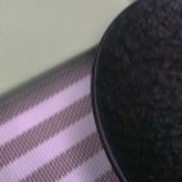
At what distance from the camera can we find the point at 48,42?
22.8 centimetres

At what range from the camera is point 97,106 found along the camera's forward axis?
0.603ft

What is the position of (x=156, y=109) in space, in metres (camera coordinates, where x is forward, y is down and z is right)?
(0.203, 0.011, 0.039)

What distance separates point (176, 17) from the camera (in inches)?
9.51

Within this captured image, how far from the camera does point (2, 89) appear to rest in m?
0.200

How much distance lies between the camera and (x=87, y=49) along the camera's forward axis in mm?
222

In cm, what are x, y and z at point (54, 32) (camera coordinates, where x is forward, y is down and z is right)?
(23.3, -4.1, -2.6)

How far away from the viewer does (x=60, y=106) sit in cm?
20.7

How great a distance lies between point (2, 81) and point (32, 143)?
0.144 ft

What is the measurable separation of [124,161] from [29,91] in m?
0.076

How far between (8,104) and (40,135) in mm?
28

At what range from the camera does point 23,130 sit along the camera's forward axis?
7.65 inches

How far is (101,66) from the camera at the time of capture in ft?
0.656

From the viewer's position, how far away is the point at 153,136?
7.54 inches

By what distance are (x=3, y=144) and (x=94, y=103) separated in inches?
2.21

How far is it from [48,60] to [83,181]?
0.081 metres

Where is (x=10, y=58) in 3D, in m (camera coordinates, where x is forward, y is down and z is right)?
(0.216, -0.021, -0.054)
